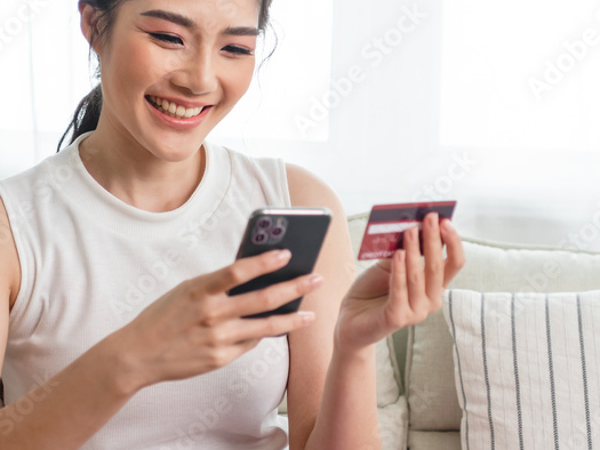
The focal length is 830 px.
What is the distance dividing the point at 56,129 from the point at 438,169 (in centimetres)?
87

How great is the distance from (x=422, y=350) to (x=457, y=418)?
13 cm

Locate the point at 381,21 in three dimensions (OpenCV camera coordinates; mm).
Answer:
(181, -457, 1853)

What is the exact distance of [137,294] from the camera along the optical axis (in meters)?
1.08

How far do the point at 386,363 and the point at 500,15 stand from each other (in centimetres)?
87

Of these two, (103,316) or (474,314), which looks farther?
(474,314)

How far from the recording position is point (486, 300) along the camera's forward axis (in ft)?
4.39

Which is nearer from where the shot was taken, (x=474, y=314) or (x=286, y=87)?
(x=474, y=314)

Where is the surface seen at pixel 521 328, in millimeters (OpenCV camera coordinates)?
(345, 161, 1298)

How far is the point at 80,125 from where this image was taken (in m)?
1.32

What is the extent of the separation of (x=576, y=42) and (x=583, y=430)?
38.5 inches

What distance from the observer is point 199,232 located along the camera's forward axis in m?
1.13

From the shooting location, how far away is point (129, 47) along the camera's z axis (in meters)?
1.02

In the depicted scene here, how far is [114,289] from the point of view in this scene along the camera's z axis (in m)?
1.07

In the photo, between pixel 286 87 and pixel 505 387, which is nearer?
pixel 505 387

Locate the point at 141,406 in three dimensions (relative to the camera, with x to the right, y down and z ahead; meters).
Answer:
(-0.20, 0.23, 1.05)

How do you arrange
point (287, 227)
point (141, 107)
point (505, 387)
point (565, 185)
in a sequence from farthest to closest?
point (565, 185)
point (505, 387)
point (141, 107)
point (287, 227)

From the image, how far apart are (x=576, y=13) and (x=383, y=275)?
119 centimetres

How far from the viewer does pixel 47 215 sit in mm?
1086

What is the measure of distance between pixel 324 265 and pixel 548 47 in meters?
1.01

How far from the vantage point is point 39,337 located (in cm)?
106

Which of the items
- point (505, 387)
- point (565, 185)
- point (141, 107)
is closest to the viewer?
point (141, 107)

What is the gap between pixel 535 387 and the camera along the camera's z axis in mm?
1260
